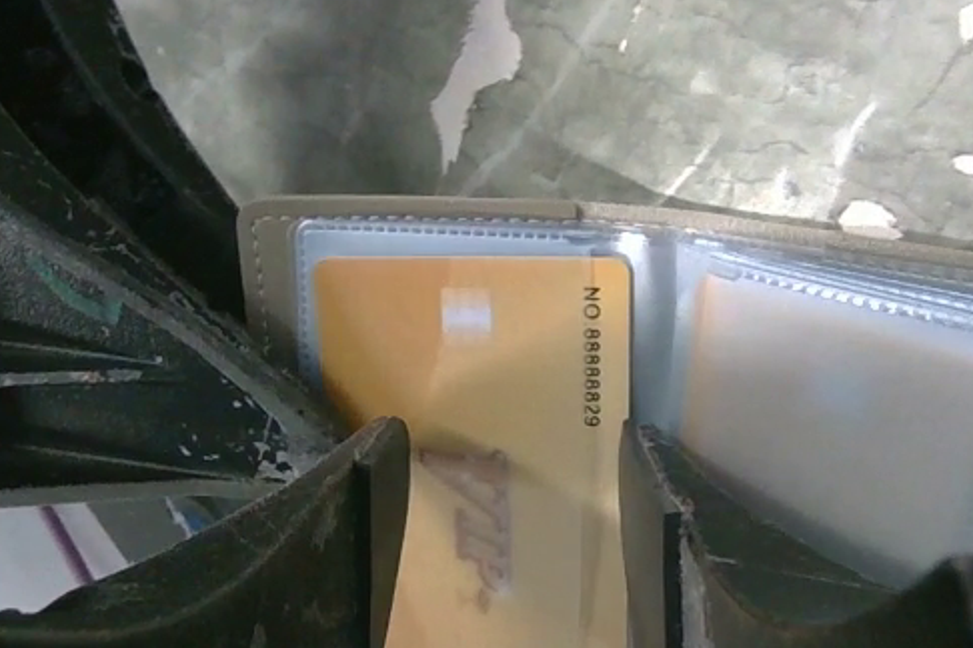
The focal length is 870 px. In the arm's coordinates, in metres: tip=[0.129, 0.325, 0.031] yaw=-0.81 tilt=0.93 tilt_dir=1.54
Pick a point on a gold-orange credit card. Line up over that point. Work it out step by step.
Gold-orange credit card: at (475, 345)
Where the gripper would land: (512, 440)
Error right in the image ≈ -0.004 m
Error up in the image ≈ 0.018 m
Image right, in the arm's axes = (cos(yaw), sin(yaw)) = (cos(-0.81), sin(-0.81)) = (0.689, -0.724)
Image up, in the arm's axes = (-sin(yaw), cos(yaw)) = (0.724, 0.689)
Move = error right * image right + error up * image up = -0.004 * (0.689, -0.724) + 0.018 * (0.724, 0.689) = (0.010, 0.015) m
Goal = tip + move = (0.129, 0.325) + (0.010, 0.015) = (0.139, 0.340) m
Distance to move = sqrt(0.010^2 + 0.015^2) = 0.018 m
Lined up to begin with (within 0.02 m)? 0.018 < 0.02, so yes
